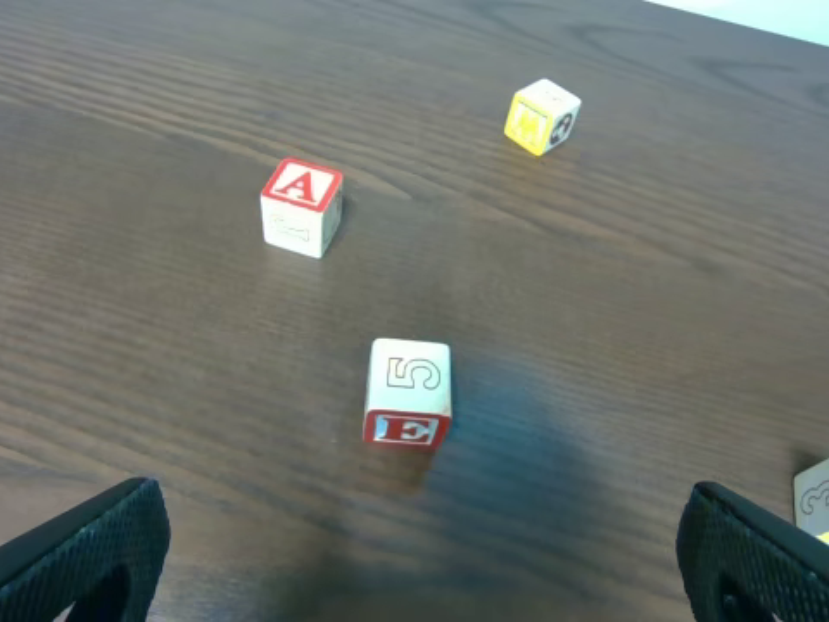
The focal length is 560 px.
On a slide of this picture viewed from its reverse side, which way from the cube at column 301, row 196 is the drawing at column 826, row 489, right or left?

Left

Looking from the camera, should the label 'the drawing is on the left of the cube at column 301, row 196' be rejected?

Yes

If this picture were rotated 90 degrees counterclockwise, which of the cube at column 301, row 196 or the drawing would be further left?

The cube

